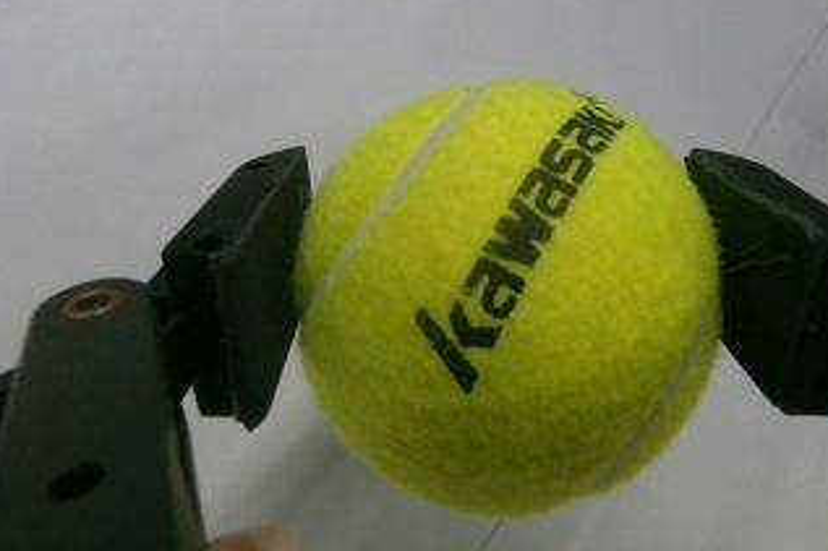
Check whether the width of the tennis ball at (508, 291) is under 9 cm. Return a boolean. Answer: true
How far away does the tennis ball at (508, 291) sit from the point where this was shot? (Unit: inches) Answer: ~3.0 in
